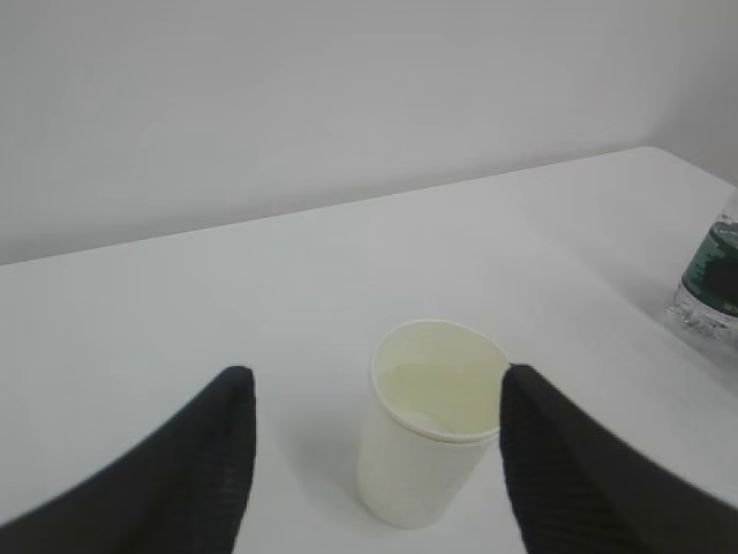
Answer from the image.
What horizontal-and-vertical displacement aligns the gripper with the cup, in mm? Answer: 13 mm to the right and 82 mm down.
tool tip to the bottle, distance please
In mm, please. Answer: 422 mm.
